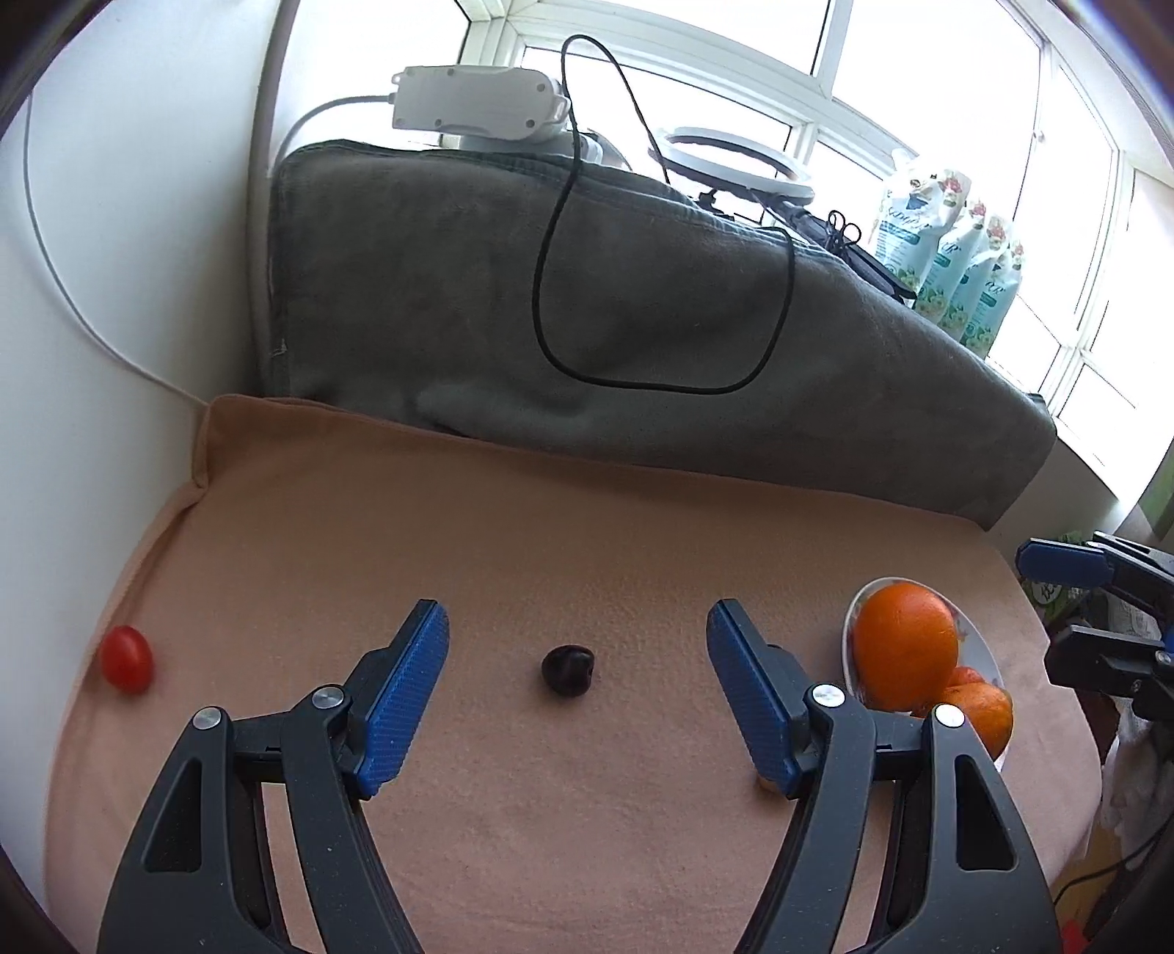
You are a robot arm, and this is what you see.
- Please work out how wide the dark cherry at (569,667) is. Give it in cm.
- 2.4 cm or so.
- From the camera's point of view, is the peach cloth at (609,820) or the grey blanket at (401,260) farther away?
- The farther one is the grey blanket.
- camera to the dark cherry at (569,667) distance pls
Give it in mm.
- Roughly 193 mm from the viewpoint.
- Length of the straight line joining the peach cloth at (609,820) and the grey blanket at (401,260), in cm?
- It's about 31.3 cm.
